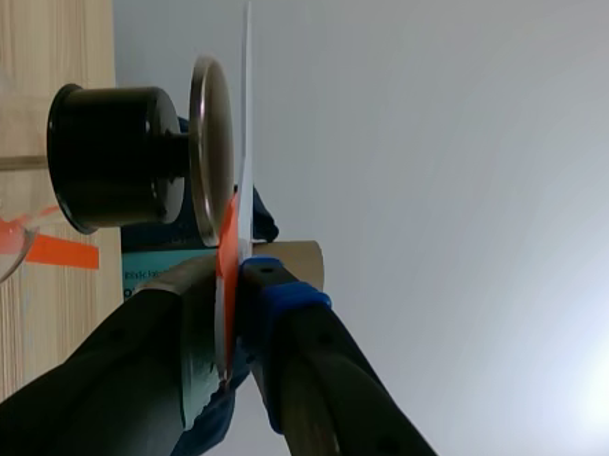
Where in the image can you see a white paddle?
(246,102)

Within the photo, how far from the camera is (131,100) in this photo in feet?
0.42

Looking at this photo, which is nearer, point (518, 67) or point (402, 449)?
point (402, 449)

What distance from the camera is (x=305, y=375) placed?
83mm

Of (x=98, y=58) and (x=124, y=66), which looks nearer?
(x=98, y=58)

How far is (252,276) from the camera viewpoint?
0.11 metres

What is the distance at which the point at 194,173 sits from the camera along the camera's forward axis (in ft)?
0.42

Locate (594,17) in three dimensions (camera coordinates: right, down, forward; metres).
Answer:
(0.523, -0.380, 1.002)

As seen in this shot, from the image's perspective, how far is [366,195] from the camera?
3.869 feet

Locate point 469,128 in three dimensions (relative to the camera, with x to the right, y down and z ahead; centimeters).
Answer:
(33.0, -19.9, 110.2)

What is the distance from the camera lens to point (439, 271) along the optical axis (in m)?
1.30

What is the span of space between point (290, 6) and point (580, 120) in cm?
61.6

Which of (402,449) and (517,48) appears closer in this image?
(402,449)

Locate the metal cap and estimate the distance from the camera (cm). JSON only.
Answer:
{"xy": [206, 128], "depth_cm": 13.0}

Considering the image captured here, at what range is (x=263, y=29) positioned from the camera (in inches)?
38.93

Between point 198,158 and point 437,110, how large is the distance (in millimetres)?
1018

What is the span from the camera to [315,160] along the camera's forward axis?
1.13 metres

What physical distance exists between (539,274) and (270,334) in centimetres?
134.8

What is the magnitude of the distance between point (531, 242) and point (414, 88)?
480 mm
